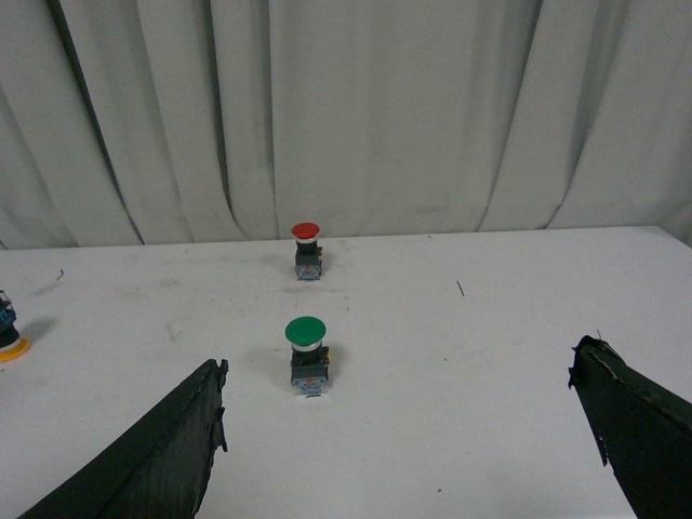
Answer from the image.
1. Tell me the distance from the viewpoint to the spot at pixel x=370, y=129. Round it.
Looks like 24 inches.
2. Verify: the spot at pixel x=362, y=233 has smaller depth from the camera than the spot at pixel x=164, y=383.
nope
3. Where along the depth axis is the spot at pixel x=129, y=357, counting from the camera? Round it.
Roughly 19 inches from the viewpoint.
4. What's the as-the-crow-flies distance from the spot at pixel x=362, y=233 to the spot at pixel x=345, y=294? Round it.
Around 7 inches.
